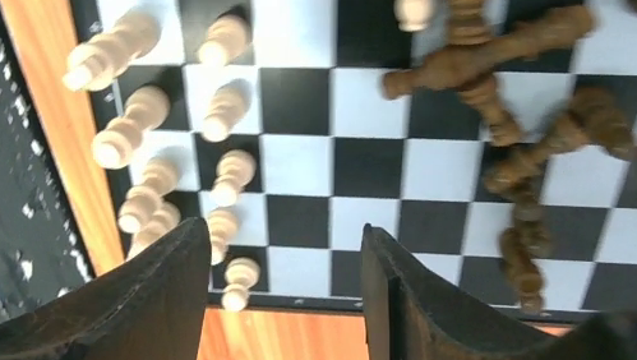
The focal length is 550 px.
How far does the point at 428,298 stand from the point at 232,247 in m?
0.199

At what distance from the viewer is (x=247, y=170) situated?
0.806 ft

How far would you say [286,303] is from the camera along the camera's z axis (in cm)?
29.8

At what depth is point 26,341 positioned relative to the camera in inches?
2.68

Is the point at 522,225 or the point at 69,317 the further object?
the point at 522,225

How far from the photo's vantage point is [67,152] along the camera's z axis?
0.908 ft

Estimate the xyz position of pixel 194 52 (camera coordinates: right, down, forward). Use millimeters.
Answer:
(-52, -53, 227)

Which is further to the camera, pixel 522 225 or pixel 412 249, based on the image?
pixel 412 249

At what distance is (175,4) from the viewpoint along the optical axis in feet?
0.712

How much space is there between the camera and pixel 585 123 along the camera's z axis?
0.694ft

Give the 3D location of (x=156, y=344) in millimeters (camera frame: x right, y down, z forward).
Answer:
(-29, 29, 98)

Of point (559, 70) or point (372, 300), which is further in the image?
point (559, 70)

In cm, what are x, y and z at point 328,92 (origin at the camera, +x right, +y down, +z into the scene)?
(0.4, -3.7, 23.2)

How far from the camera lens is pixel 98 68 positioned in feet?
0.588

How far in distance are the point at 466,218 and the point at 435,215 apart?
0.57 inches

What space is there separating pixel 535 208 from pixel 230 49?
0.448 feet

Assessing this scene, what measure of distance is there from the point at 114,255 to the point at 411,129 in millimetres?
184

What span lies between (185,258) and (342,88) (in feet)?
0.428

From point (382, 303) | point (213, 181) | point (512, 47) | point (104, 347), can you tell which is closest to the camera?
point (104, 347)

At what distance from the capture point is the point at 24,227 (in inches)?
12.03

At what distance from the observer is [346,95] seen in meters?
0.232

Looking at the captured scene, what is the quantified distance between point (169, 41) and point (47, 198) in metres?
0.129

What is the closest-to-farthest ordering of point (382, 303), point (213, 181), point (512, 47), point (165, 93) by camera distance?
point (382, 303) < point (512, 47) < point (165, 93) < point (213, 181)
